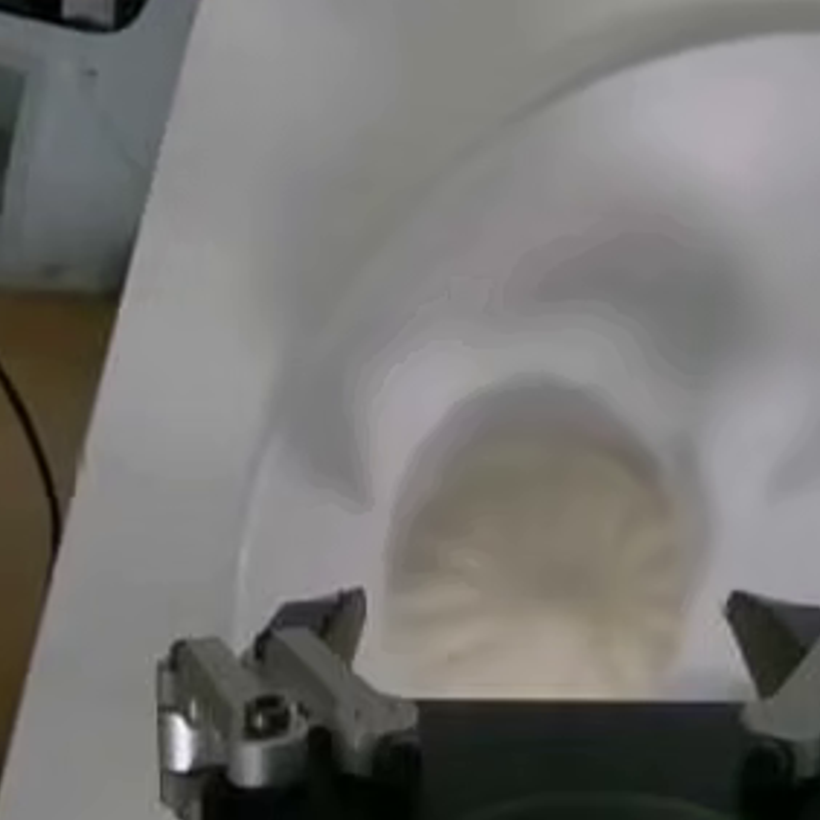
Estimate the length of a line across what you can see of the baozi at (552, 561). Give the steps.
Real span: about 7.5 cm
Endpoints: (393, 557), (687, 566)
Span in the image = sqrt((687 - 393)^2 + (566 - 557)^2) = 294 px
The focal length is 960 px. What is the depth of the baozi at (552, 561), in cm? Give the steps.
Distance = focal length * real span / span in the image = 960 * 7.5 / 294 = 24.5 cm
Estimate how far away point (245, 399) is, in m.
0.27
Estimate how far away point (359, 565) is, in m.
0.26
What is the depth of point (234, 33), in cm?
28.1
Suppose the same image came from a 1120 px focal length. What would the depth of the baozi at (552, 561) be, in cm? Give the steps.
Distance = focal length * real span / span in the image = 1120 * 7.5 / 294 = 28.6 cm
